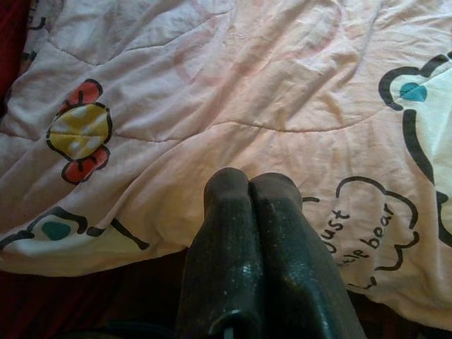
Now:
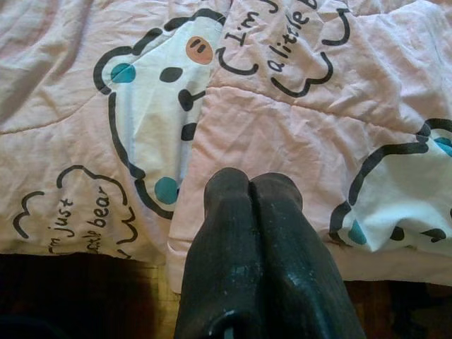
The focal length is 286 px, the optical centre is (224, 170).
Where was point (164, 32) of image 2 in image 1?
[449, 60]
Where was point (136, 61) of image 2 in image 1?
[426, 83]
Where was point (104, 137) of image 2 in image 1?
[400, 153]
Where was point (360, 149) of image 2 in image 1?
out of view
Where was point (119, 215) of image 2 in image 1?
[395, 239]
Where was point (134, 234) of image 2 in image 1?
[398, 262]
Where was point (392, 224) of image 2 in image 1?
out of view
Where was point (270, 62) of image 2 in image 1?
out of view
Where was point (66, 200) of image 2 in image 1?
[338, 212]
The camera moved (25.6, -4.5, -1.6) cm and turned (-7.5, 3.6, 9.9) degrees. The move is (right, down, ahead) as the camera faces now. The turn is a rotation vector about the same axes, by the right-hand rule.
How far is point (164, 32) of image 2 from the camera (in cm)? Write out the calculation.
In image 1: (449, 60)
Lens distortion: too large to triangulate
Depth by eye ≈ 30.0 cm
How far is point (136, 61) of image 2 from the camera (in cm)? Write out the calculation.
In image 1: (426, 83)
Lens distortion: too large to triangulate
Depth by eye ≈ 29.5 cm
